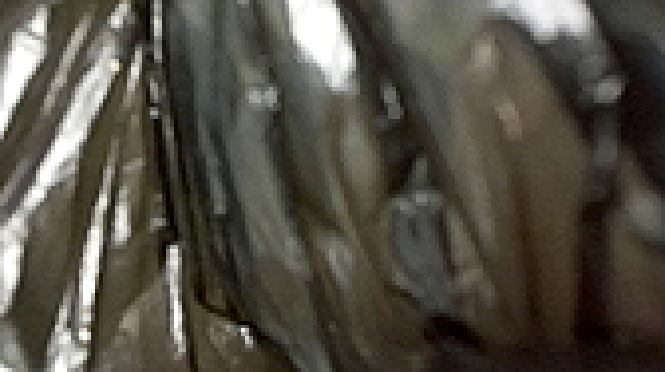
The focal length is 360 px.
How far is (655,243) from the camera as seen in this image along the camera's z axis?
4.31 inches

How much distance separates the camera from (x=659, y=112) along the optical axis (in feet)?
0.33

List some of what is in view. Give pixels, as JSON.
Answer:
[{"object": "trash bag", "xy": [81, 199]}]
